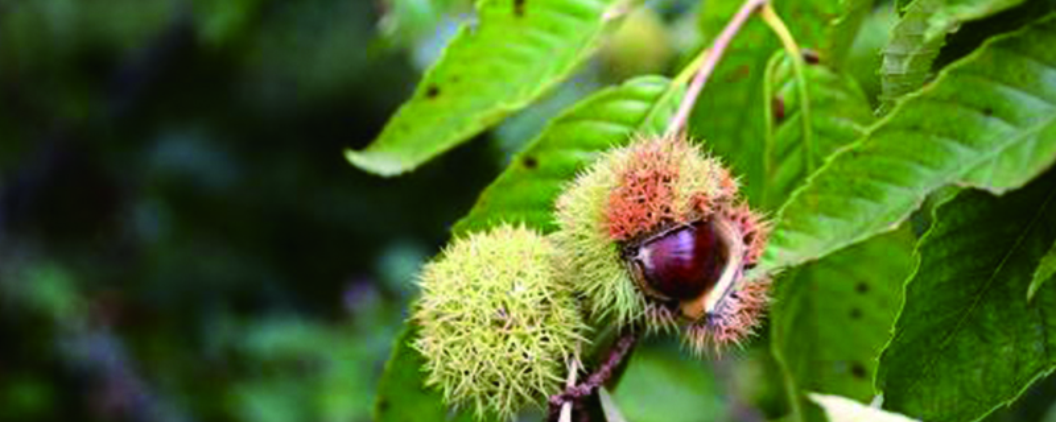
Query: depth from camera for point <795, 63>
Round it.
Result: About 75 centimeters
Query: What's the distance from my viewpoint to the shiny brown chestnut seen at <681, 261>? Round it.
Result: About 65 centimeters
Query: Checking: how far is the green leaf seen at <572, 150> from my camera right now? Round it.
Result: About 73 centimeters
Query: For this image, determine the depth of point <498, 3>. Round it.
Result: About 78 centimeters
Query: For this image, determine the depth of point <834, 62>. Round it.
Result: About 75 centimeters
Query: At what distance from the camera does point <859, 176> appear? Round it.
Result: About 59 centimeters
